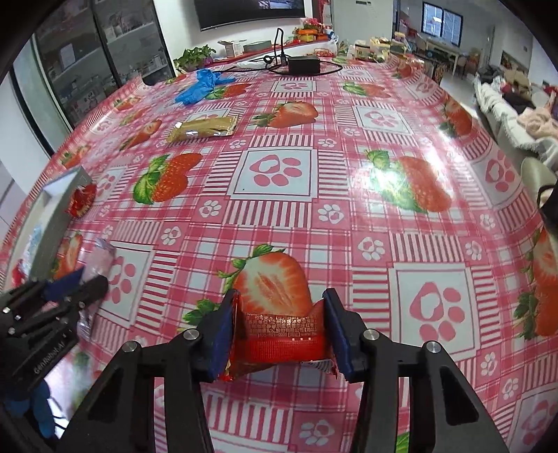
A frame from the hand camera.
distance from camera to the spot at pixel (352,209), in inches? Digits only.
6.2
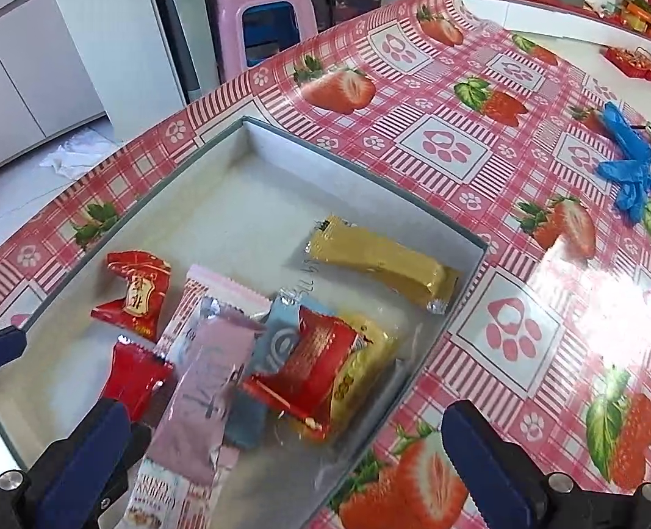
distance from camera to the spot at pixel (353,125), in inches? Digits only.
12.9
